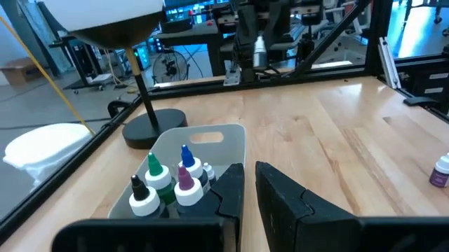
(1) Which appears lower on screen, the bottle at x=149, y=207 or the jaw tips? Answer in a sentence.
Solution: The bottle at x=149, y=207 is lower in the camera image.
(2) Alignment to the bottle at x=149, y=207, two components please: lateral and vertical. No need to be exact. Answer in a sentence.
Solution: Translate 87mm to the left and 95mm down.
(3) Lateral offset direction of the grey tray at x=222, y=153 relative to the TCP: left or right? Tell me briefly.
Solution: Left, no doubt.
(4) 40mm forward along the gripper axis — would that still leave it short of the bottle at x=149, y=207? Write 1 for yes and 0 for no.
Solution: 1
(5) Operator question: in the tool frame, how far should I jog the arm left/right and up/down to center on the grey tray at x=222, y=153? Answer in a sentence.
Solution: The gripper should go 19mm to the left and 120mm down.
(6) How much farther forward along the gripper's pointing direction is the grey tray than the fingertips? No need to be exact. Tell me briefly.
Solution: Close to 259mm.
